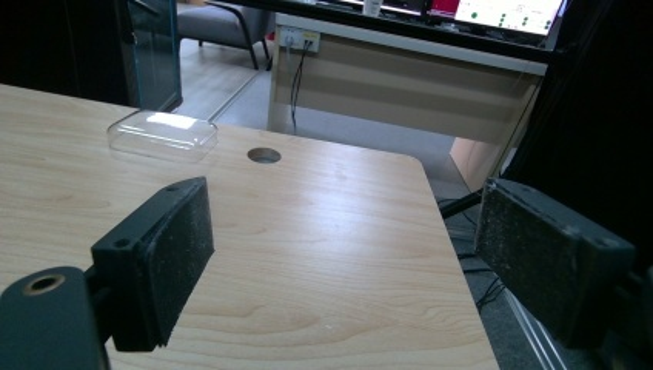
depth at the spot at pixel <530, 26> (centimeters): 113.5
camera-nearest of the spot at pixel <28, 265> and the spot at pixel <365, 110>: spot at pixel <28, 265>
estimated depth of the spot at pixel <294, 68> (centimeters): 133.2
the spot at pixel <375, 343> range from camera (centimeters): 25.0
